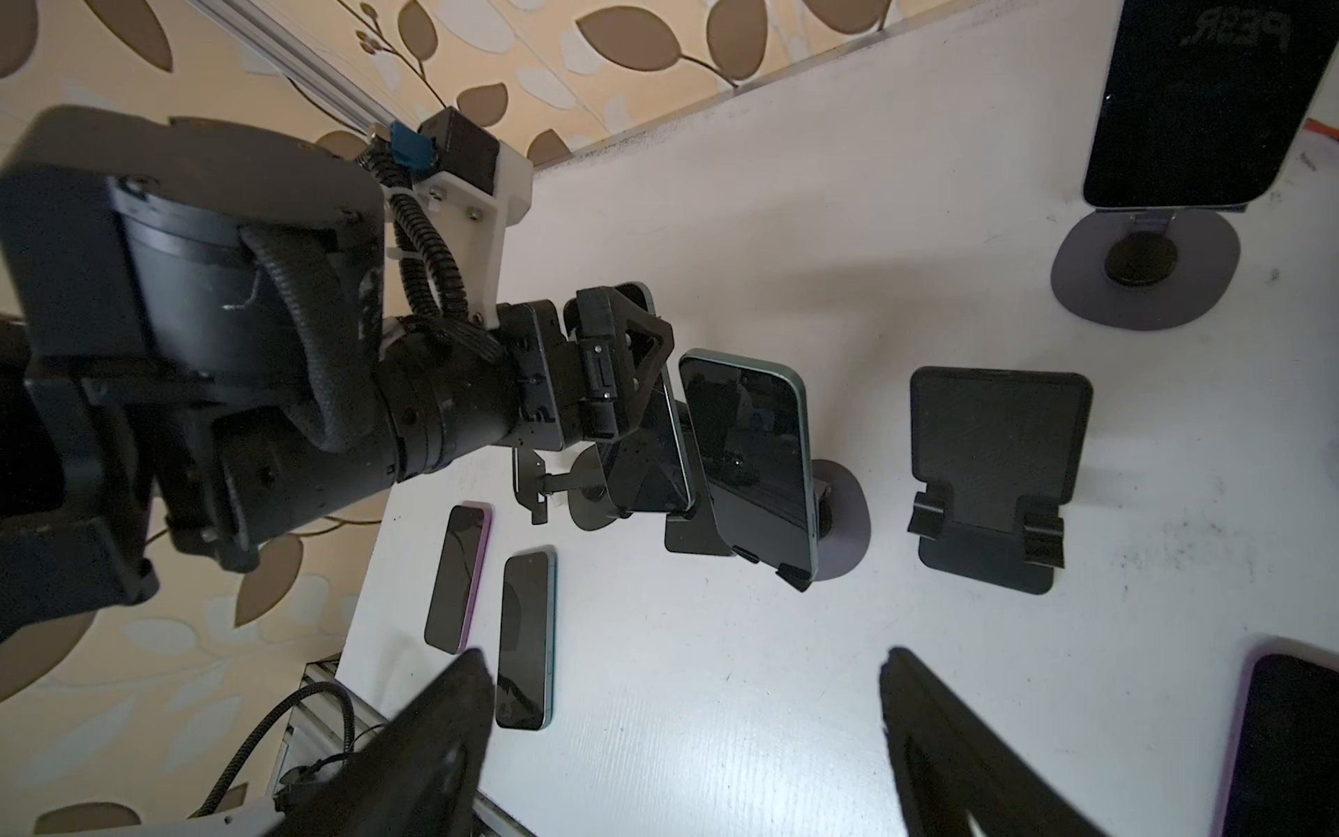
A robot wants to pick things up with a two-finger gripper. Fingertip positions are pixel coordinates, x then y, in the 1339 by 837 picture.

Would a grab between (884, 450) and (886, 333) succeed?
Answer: No

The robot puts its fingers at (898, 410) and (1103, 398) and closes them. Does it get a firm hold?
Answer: Yes

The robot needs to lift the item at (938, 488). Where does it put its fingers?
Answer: [[898, 418], [1100, 461]]

